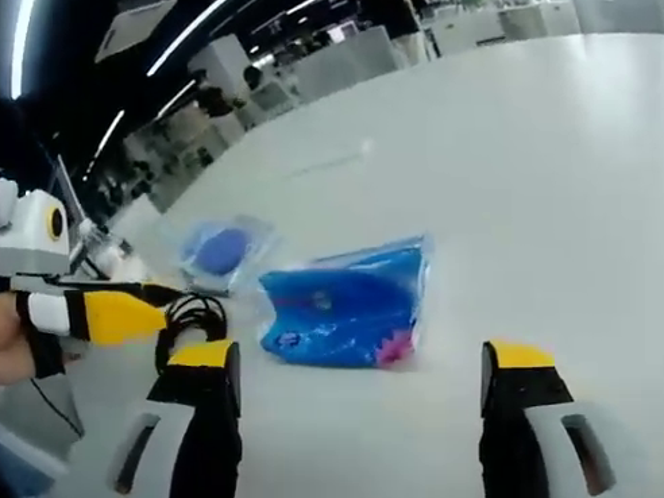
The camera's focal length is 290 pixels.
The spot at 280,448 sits 16 cm from the camera.
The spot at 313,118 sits 77 cm from the camera.
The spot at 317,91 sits 112 cm from the camera.
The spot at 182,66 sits 365 cm from the camera.
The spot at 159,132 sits 415 cm from the camera.
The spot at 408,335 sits 17 cm from the camera.
